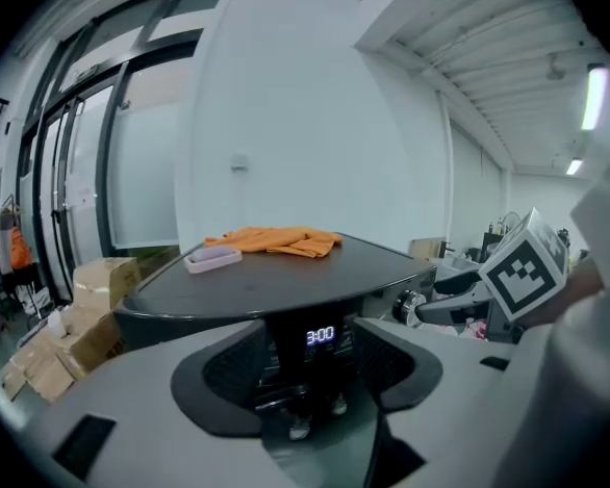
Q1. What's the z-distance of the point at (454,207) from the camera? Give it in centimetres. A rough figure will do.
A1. 132 centimetres

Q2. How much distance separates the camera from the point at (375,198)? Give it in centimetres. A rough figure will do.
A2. 106 centimetres

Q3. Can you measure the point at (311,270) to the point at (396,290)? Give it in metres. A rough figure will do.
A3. 0.16 metres

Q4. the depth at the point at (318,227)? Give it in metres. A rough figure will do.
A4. 1.00 metres

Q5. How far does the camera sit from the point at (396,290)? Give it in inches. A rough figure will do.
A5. 9 inches

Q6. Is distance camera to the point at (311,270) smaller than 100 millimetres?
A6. no

